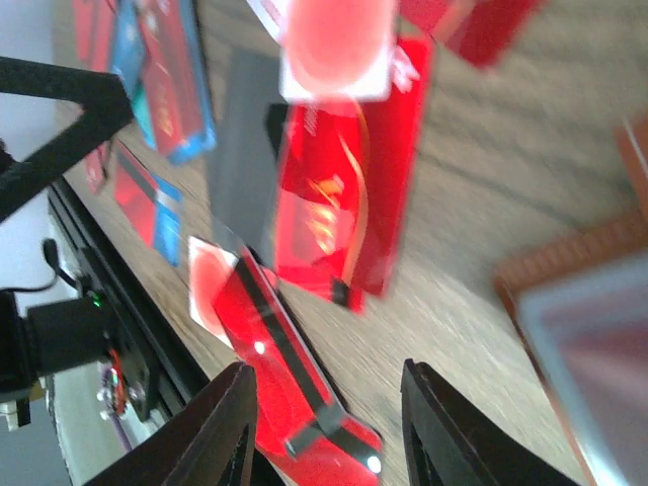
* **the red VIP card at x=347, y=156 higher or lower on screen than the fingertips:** higher
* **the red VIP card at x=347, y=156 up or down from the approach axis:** up
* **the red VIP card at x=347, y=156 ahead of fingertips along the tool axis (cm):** 7.3
